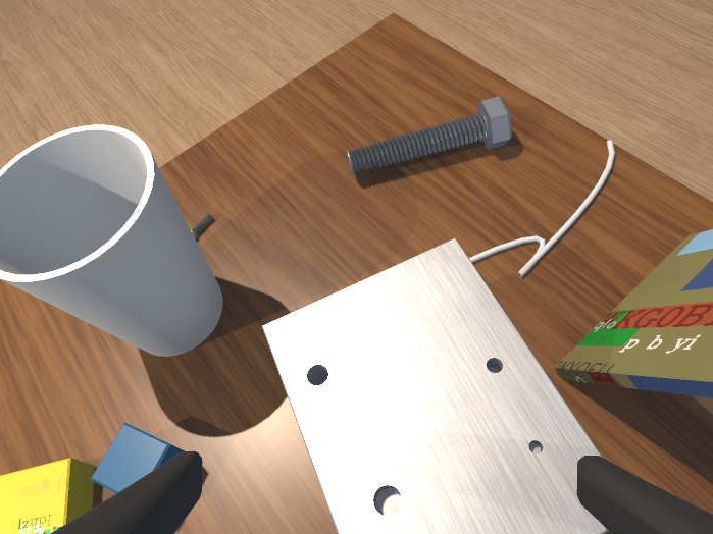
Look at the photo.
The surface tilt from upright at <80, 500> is 0°.
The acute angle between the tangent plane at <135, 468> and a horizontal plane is 0°.
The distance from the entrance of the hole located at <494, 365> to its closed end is 0.4 inches.
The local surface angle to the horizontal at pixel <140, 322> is 84°.
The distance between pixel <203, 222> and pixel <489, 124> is 6.8 inches.
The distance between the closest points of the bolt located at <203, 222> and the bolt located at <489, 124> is 3.4 inches.
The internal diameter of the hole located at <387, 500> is 0.4 inches.
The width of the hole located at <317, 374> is 0.3 inches.
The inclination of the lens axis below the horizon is 58°.
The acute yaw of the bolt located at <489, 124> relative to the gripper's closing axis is 12°.
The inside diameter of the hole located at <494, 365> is 0.2 inches.
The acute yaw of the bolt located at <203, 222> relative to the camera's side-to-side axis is 52°.
